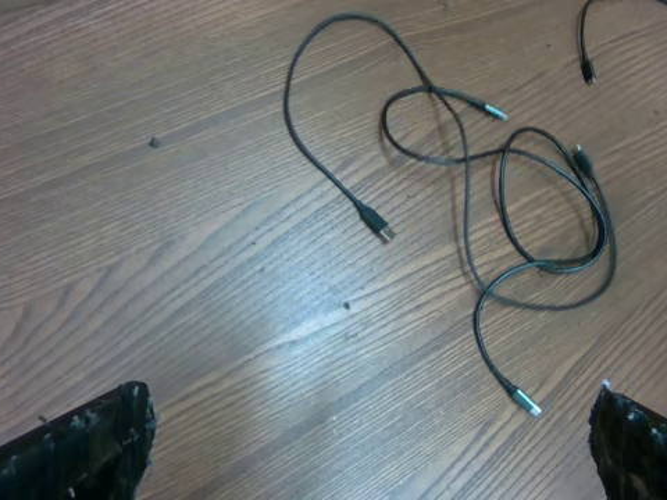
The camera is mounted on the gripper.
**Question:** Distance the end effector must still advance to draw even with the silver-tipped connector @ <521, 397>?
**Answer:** Approximately 253 millimetres.

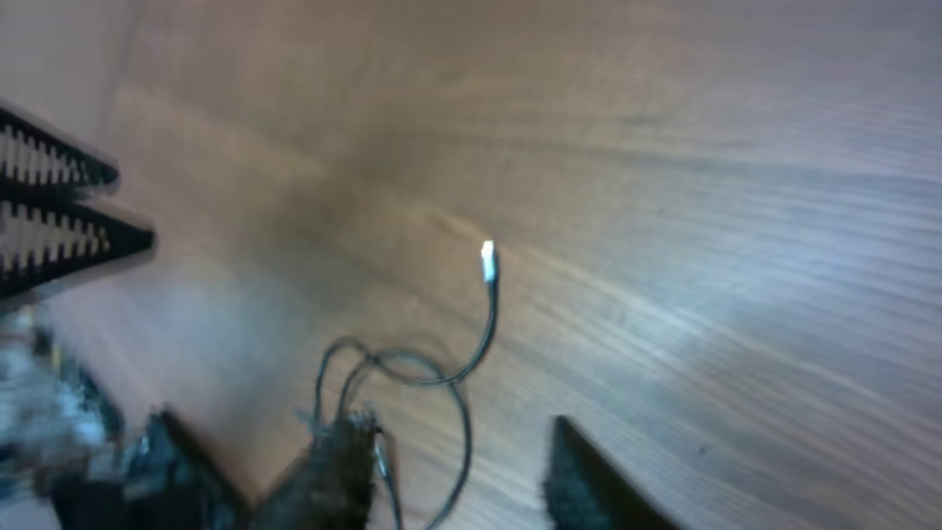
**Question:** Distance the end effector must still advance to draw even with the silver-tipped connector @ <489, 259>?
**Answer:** Approximately 293 millimetres.

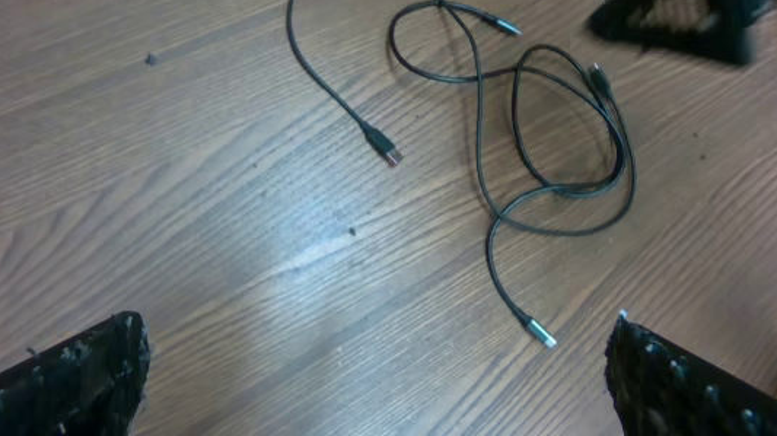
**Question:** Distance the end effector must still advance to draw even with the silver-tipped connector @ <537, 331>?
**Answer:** Approximately 251 millimetres.

